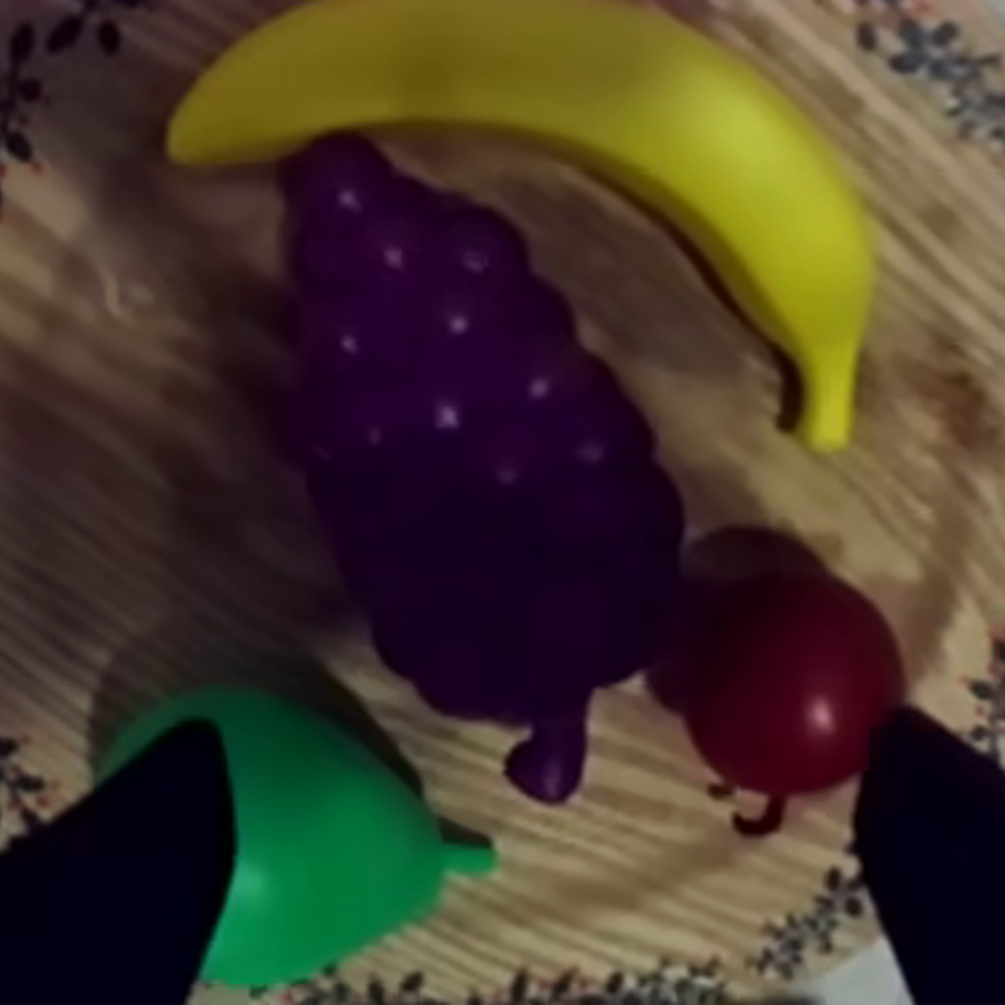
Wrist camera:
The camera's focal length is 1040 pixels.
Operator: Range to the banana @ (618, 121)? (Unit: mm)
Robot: 179 millimetres.
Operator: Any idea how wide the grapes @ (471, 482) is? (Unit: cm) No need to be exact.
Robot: Best guess: 6 centimetres.
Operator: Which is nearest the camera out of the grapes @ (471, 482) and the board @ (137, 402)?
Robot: The grapes, it seems.
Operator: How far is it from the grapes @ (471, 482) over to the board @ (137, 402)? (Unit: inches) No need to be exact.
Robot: Around 3 inches, point to point.
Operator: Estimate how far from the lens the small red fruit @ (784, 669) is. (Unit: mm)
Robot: 205 millimetres, roughly.
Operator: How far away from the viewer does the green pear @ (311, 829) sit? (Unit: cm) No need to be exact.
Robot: Roughly 19 centimetres.
